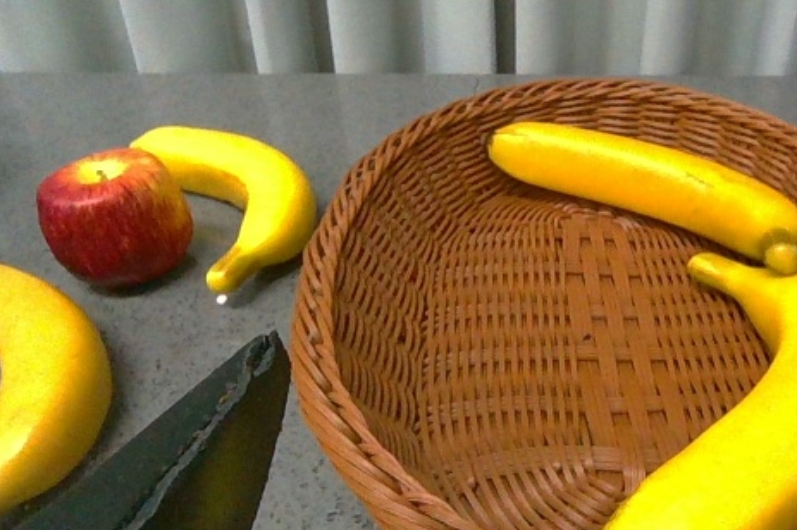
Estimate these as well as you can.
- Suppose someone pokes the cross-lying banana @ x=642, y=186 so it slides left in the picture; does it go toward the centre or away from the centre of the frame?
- Toward the centre
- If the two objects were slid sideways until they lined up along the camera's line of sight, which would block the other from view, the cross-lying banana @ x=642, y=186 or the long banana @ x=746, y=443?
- The long banana
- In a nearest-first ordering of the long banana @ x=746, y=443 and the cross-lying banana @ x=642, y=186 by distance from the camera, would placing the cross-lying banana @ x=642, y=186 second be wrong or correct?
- Correct
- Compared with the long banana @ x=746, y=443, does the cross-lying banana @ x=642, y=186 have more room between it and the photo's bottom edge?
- Yes
